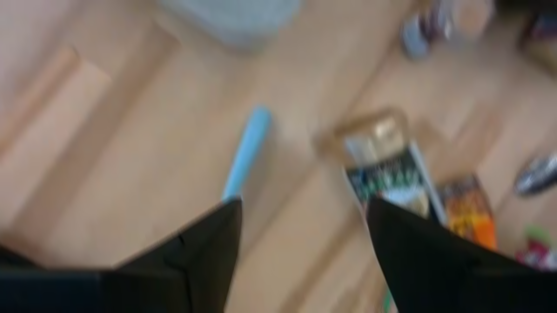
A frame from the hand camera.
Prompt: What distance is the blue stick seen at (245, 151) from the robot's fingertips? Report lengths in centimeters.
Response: about 12.1 cm

